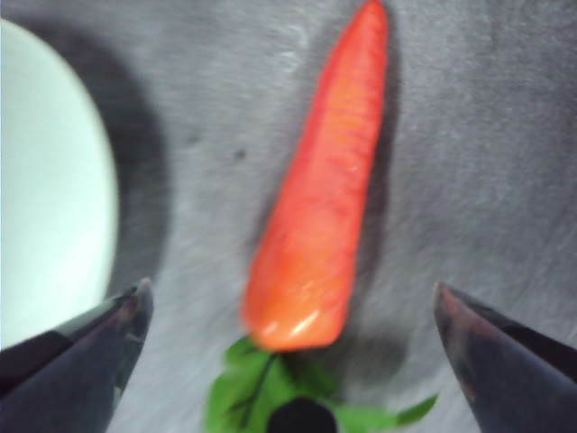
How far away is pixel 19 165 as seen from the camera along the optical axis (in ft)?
0.670

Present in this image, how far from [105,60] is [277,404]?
0.579ft

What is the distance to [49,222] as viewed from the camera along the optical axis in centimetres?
19.7

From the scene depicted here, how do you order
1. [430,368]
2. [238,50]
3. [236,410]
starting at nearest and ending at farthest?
[236,410] < [430,368] < [238,50]

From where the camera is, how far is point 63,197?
7.71 inches

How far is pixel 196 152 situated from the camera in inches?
7.42

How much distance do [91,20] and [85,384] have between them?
18.3 cm

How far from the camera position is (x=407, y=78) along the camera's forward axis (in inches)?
6.83

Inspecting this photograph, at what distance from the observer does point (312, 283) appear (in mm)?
139

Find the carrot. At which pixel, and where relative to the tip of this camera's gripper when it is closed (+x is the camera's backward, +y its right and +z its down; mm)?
[321,208], offset (-10, 9, -28)

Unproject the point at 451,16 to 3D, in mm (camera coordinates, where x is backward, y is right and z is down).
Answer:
(-172, 65, -84)

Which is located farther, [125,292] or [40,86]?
[40,86]

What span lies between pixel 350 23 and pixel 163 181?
10.8 cm

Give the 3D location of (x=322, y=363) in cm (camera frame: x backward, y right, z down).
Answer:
(-16.8, 1.1, 6.1)

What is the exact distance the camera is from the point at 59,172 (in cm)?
19.8

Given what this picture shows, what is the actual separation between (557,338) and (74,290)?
20.7cm

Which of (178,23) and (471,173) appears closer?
(471,173)

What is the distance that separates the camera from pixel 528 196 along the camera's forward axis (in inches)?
6.34
